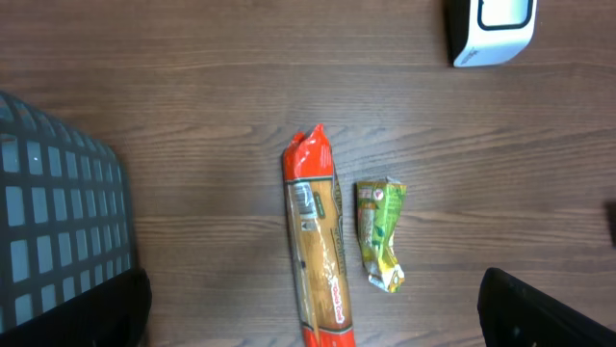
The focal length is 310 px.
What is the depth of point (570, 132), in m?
0.464
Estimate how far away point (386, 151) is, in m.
0.442
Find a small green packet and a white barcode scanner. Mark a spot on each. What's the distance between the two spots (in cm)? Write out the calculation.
Small green packet: pixel (381, 196), depth ≈ 37.7 cm
White barcode scanner: pixel (491, 29), depth ≈ 39.6 cm
Difference in the image plane ≈ 25.7 cm
Depth difference = 39.6 − 37.7 = 1.9 cm
Straight-line distance = √(difference in the image plane² + depth difference²) = √(25.7² + 1.9²) = 25.8 cm
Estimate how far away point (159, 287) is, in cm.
40.7
